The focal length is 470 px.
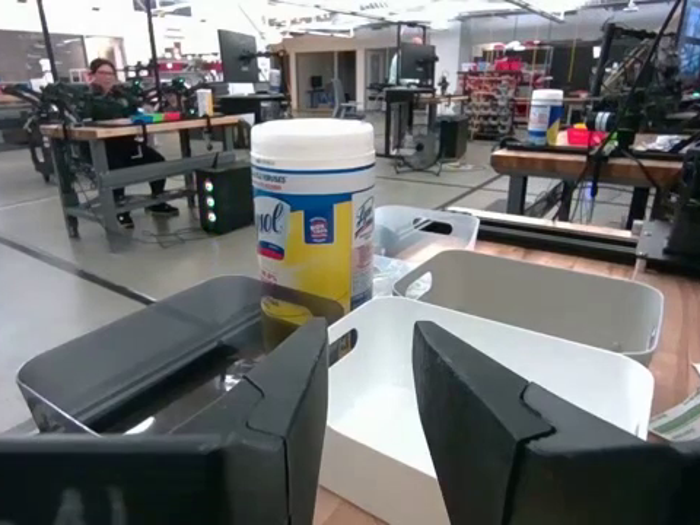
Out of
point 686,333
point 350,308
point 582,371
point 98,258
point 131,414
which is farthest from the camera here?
point 98,258

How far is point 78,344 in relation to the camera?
1.030ft

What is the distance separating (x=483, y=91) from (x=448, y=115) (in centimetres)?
44.6

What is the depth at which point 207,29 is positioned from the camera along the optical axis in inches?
190.91

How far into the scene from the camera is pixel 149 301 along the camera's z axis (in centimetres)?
242.3

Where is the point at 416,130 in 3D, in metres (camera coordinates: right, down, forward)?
(0.776, -1.555, 5.622)

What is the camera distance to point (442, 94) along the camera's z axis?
5426 mm

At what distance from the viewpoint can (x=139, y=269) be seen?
2841 millimetres

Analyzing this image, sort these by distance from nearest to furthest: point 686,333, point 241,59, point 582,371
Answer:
point 582,371
point 686,333
point 241,59

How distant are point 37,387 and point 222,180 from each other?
3274mm

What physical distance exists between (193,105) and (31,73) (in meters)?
3.00

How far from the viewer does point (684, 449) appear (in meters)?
0.04

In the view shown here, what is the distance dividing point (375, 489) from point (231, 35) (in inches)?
150.85

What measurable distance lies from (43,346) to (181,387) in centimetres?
199.6

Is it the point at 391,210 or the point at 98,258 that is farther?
the point at 98,258

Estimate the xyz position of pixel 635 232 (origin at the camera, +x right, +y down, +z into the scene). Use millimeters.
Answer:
(462, -48, 779)

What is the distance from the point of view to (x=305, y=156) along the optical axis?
0.36 metres

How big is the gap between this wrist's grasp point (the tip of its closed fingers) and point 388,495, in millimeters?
192

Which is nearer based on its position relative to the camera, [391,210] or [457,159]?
[391,210]

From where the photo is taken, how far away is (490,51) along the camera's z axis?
5146 millimetres

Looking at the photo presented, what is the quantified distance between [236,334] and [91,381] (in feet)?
0.45

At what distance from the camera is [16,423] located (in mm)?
1510

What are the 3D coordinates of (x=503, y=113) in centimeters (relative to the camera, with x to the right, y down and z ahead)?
(167.8, -163.4, 523.3)

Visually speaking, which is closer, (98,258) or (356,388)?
(356,388)

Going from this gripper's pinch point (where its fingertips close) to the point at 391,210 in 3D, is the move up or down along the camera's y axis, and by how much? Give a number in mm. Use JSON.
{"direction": "up", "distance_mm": 94}

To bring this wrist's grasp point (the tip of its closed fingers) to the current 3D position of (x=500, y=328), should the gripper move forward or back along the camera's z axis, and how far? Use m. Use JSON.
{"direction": "forward", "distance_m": 0.231}

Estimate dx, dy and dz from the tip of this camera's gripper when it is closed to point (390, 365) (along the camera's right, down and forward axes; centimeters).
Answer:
(2.7, 6.6, 28.8)
